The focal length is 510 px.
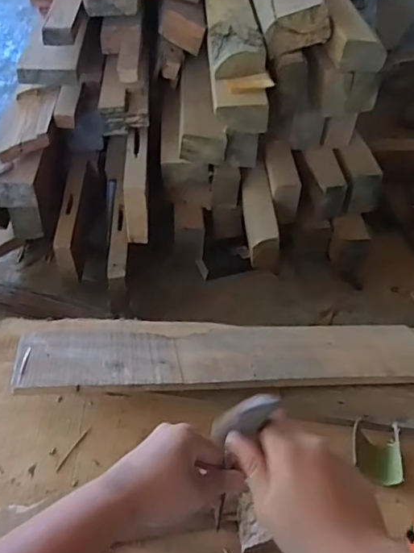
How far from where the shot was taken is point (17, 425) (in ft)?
2.18

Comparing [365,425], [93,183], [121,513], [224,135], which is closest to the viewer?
[121,513]

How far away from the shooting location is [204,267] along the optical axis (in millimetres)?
1415

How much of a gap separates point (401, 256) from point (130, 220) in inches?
31.63

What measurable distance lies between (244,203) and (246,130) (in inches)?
8.04

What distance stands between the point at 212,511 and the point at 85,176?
1.06 metres

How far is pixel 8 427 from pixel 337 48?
962 millimetres

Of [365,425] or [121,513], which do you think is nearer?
[121,513]

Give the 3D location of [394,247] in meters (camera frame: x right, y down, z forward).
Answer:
(0.541, -0.086, 1.513)

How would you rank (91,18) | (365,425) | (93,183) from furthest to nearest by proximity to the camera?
(93,183)
(91,18)
(365,425)

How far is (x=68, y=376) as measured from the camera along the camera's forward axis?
653 millimetres

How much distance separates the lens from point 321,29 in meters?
1.11

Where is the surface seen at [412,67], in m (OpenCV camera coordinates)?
(0.833, -0.848, 2.108)

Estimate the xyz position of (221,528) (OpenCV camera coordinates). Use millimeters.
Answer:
(15, 280, 581)

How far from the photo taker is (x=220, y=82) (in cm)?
112.6

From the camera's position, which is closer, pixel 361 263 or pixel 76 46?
pixel 76 46

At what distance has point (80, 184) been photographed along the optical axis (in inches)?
55.36

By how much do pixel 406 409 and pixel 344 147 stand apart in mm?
801

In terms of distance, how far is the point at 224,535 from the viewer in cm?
57.7

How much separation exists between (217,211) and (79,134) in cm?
44.9

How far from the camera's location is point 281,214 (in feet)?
4.14

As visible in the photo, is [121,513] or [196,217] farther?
[196,217]

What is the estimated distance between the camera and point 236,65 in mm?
1089
